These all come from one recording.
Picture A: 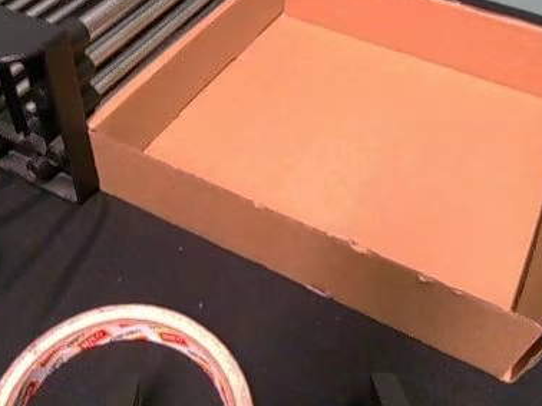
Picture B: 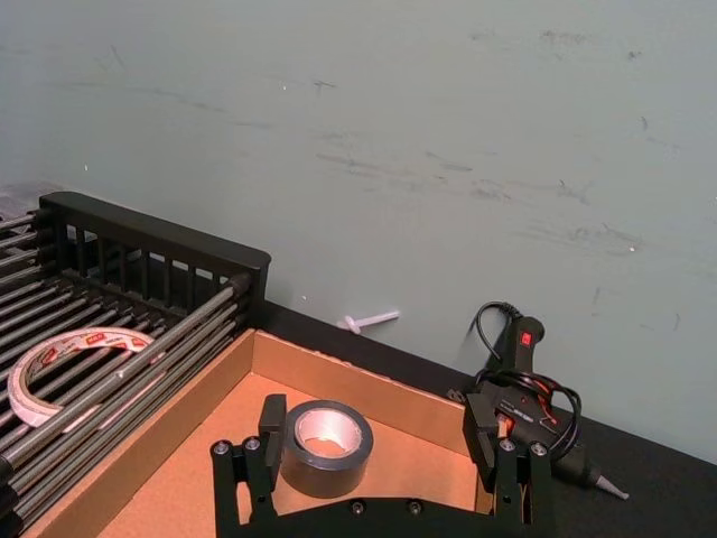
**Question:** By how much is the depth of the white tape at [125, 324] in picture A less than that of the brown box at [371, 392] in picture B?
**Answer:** 11.7 cm.

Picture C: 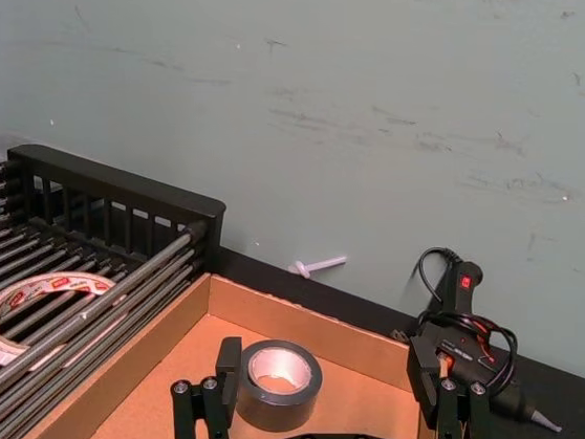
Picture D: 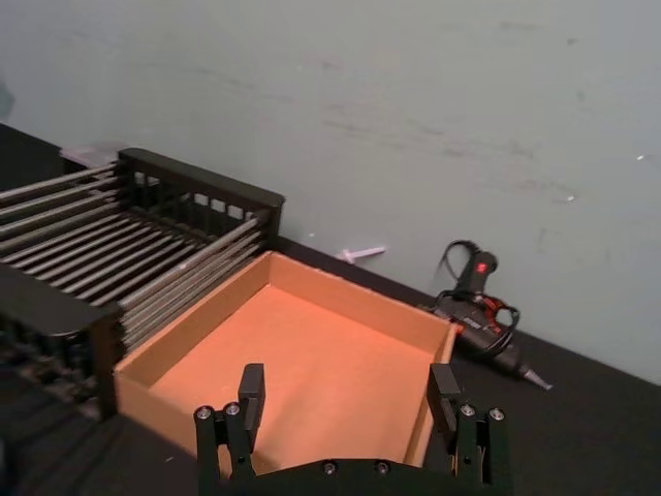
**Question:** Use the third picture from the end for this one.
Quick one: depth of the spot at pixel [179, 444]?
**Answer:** Roughly 28.2 cm.

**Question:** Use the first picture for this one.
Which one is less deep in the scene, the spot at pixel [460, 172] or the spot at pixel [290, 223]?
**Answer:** The spot at pixel [290, 223].

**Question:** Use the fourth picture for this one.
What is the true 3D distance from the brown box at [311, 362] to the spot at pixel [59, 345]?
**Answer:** Roughly 18.7 cm.

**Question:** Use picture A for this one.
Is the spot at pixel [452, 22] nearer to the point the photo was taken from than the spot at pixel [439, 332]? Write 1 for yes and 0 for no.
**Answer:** 0

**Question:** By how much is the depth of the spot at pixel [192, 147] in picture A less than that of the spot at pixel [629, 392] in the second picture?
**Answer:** 8.5 cm.

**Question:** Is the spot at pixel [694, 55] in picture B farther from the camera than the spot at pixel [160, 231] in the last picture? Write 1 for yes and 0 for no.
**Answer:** 0

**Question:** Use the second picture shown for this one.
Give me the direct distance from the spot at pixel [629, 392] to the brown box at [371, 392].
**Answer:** Roughly 23.0 cm.

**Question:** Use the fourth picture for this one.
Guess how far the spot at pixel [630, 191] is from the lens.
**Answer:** Roughly 36.6 cm.

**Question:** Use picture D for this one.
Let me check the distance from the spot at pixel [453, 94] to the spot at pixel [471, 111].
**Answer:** Roughly 2.4 cm.

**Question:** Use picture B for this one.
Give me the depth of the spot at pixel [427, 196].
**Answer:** Roughly 37.9 cm.

